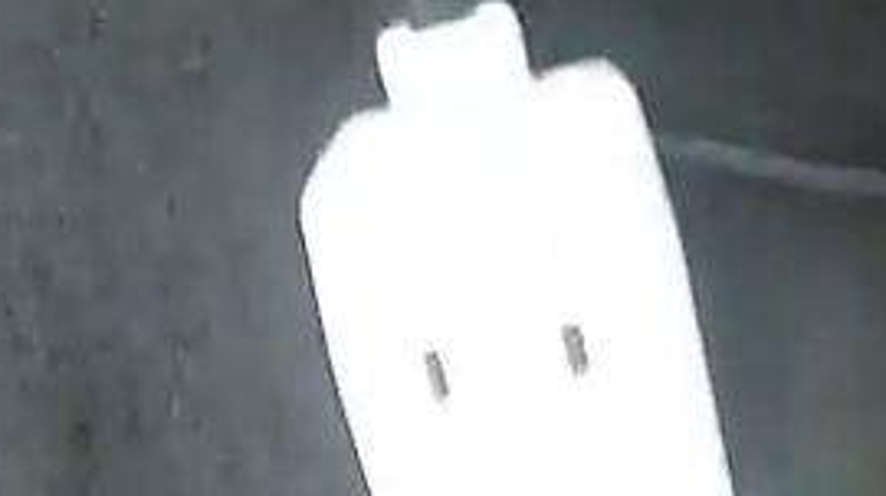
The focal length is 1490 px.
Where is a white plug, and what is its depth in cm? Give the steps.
Pixel: (487, 221)
Edge pixels: (340, 387), (692, 306)
Size in pixels = sqrt((692 - 340)^2 + (387 - 306)^2) = 361 px
Physical size: about 2.7 cm
Distance from the camera = focal length * physical size / size in pixels = 1490 * 2.7 / 361 = 11.1 cm
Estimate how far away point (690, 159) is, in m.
0.132
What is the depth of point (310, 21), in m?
0.128
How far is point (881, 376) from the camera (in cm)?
14.0
